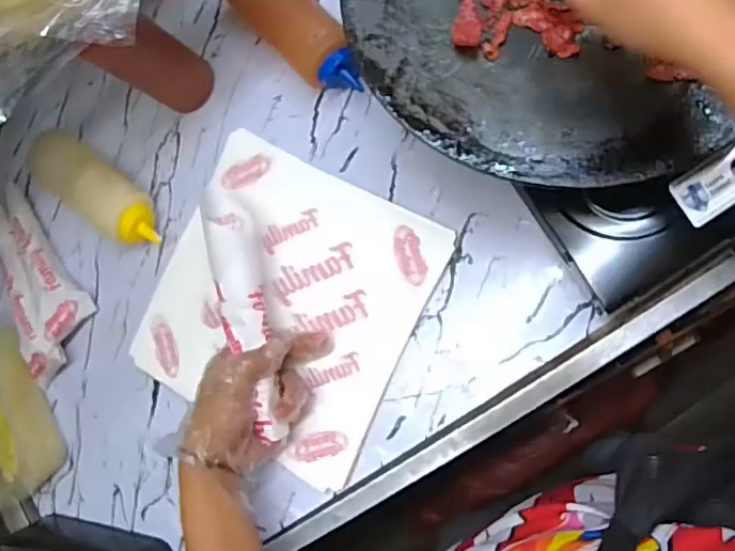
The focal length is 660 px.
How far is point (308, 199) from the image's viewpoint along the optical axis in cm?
60.1

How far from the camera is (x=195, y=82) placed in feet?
2.075

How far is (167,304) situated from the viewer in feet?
2.095

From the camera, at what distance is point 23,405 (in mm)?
692

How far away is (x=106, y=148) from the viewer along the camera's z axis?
27.15 inches

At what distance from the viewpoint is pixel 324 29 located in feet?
1.842

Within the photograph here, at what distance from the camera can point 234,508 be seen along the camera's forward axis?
513 millimetres

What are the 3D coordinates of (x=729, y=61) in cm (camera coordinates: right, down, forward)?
(16.2, -10.5, 26.2)

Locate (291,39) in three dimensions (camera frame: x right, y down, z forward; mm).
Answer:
(-78, -213, 574)

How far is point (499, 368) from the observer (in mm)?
537

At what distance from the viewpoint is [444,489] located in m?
1.024

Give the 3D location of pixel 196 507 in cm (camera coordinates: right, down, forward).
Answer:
(-14.9, 18.3, 50.5)
